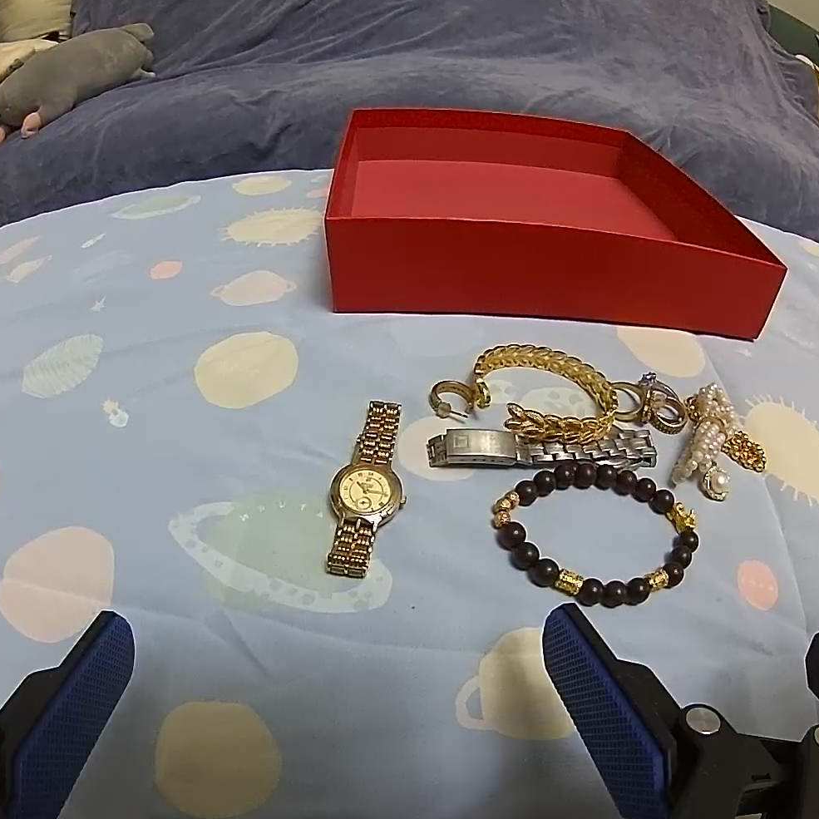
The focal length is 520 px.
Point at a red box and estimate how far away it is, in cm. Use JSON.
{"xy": [452, 219], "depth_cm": 19.2}
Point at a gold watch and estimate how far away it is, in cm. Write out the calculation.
Location: (364, 490)
Edges: (336, 475), (401, 507)
Apparent size = sqrt((401 - 336)^2 + (507 - 475)^2) = 72 px
True size ≈ 2.3 cm
Depth = focal length * true size / apparent size = 520 * 2.3 / 72 = 16.6 cm
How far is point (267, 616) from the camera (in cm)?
14.4
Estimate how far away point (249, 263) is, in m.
0.27
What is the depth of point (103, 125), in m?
0.71
